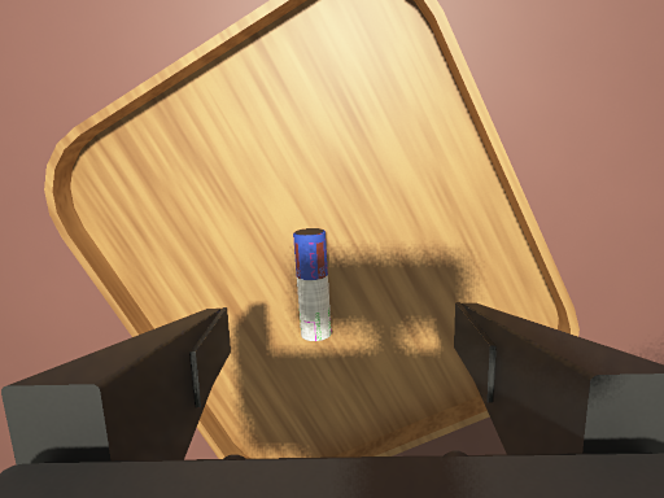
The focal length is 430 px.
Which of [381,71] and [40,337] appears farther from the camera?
[40,337]

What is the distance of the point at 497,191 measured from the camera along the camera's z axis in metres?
0.189

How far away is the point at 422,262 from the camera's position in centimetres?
20.0

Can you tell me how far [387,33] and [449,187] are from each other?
6.8 cm

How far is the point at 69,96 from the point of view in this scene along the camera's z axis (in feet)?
0.631

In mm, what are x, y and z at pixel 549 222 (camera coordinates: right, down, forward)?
(97, -12, 195)

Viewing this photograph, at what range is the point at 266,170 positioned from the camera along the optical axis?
0.633ft

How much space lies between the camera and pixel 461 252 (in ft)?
0.648

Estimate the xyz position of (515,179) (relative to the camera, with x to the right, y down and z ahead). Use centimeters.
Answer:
(7.4, -2.8, 17.6)

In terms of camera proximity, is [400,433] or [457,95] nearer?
[457,95]

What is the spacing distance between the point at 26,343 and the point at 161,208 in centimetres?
11.0

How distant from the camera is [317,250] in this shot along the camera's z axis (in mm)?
188

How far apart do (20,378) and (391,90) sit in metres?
0.241

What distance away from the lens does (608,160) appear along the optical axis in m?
0.186

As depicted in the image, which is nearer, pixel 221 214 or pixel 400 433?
pixel 221 214

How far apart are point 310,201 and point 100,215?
0.325 feet

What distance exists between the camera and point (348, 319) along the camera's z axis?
210mm

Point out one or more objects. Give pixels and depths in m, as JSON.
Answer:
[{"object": "battery", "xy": [313, 283], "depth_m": 0.191}, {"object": "tray", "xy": [337, 161], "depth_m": 0.190}]
